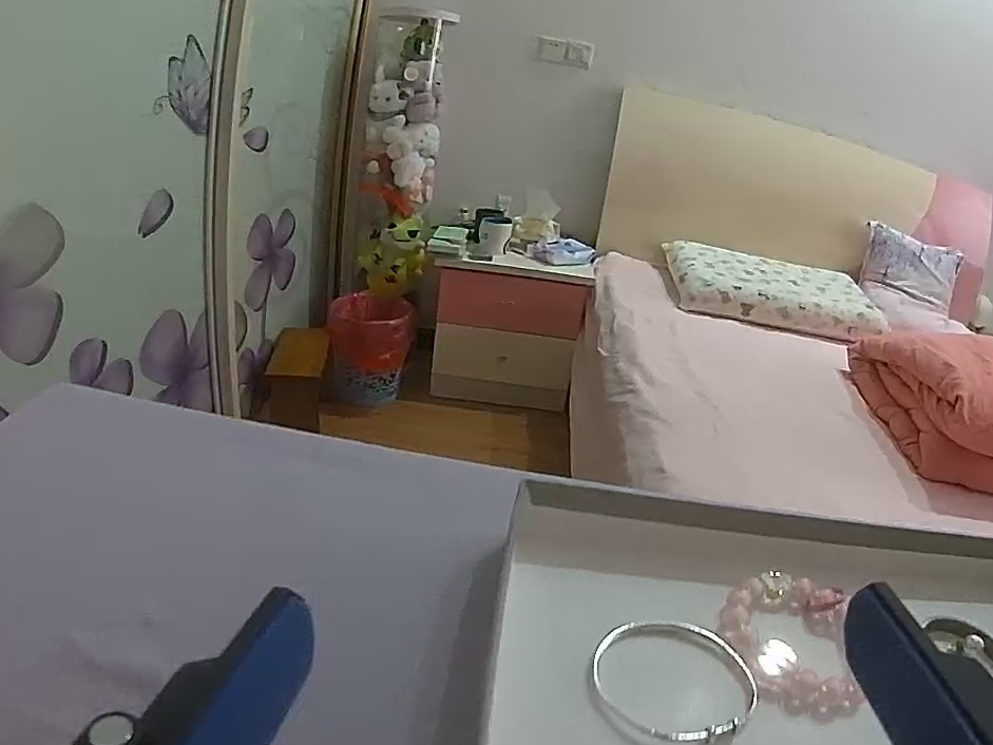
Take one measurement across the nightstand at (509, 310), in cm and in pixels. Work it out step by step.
Real span ≈ 46.1 cm
Opposite edges: (500, 403), (516, 254)
Apparent span = √((516 - 500)² + (403 - 254)²) = 150 px
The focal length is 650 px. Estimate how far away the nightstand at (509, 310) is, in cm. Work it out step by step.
Distance from the camera = focal length × real span / apparent span = 650 × 46.1 / 150 = 199.8 cm
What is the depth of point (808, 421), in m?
1.278
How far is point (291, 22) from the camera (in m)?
1.288
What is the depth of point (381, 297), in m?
1.924
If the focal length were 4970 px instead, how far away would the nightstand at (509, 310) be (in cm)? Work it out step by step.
Distance from the camera = focal length × real span / apparent span = 4970 × 46.1 / 150 = 1527.4 cm
